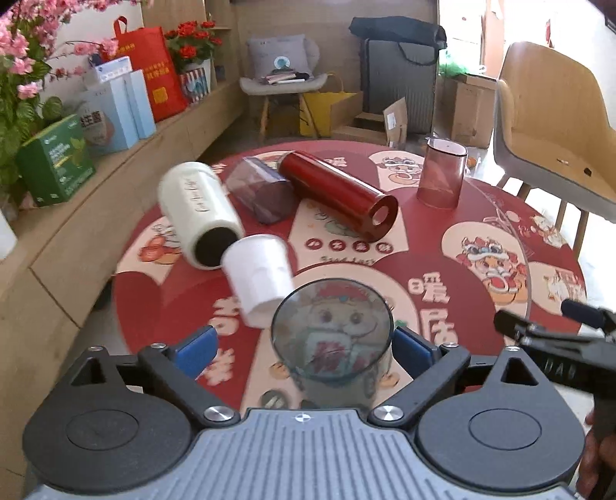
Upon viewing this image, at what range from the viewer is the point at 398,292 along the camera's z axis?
286 mm

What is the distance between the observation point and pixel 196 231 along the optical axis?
279mm

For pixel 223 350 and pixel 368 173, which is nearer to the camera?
pixel 223 350

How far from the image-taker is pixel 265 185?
352mm

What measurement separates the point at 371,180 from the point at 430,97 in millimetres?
1475

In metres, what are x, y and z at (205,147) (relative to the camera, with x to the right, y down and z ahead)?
(-0.479, -0.545, 1.252)

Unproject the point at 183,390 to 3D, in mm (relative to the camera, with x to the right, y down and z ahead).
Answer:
(-33, 35, 67)

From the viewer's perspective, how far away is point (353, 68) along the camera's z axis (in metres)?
1.544

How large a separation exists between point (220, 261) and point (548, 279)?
0.498 metres

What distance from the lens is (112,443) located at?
0.041 meters

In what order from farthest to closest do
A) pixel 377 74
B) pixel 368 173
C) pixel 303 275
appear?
pixel 377 74 → pixel 368 173 → pixel 303 275

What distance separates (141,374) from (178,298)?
23.0 centimetres

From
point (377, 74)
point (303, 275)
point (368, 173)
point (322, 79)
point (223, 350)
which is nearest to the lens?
point (223, 350)

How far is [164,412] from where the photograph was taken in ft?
0.182

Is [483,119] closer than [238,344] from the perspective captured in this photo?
No

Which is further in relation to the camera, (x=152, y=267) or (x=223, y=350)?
(x=152, y=267)

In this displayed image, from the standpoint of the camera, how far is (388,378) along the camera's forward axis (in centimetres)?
21.9

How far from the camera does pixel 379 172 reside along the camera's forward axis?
1.570 ft

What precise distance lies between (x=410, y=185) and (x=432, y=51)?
1471mm

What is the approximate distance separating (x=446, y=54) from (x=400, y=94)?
0.513 meters

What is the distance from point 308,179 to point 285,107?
148.3 cm

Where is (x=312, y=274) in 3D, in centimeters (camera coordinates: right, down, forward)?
(0.9, 1.6, 31.2)

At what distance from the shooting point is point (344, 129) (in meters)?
1.422
